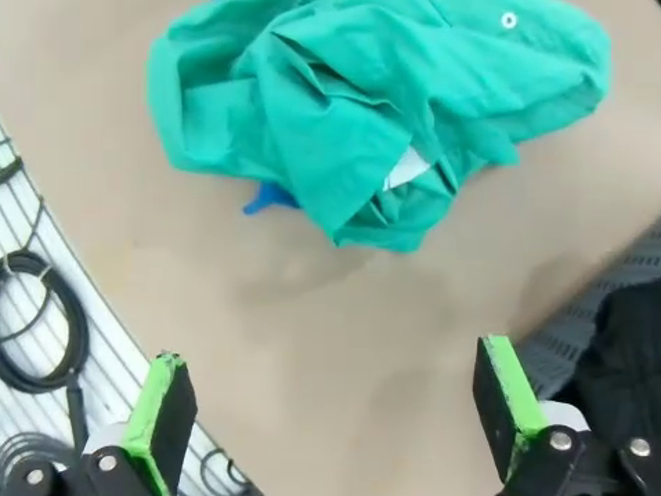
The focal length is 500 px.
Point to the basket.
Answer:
(636,275)

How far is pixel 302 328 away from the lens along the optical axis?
1.341ft

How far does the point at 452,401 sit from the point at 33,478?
37.2cm

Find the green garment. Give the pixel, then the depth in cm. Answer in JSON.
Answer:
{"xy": [360, 87], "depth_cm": 26.8}

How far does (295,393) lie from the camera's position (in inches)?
16.14

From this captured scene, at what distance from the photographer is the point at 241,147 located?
0.31 m

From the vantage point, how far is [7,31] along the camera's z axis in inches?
16.12

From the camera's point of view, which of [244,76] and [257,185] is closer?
[244,76]

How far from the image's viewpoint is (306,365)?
1.343ft

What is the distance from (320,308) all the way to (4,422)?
0.51 metres

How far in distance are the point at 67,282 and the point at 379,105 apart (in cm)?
46.4

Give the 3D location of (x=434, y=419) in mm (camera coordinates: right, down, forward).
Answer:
(88, 147, 407)

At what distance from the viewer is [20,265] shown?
54.1 centimetres

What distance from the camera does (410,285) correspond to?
40.6 centimetres

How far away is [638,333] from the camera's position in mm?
238

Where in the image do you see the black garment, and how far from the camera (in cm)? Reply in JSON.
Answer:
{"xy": [657, 354], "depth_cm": 23.1}

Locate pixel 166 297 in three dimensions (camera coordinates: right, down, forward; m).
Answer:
(-0.139, 0.042, 0.411)

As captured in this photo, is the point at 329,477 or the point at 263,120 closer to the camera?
the point at 263,120

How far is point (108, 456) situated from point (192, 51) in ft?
0.86

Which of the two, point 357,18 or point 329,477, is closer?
point 357,18
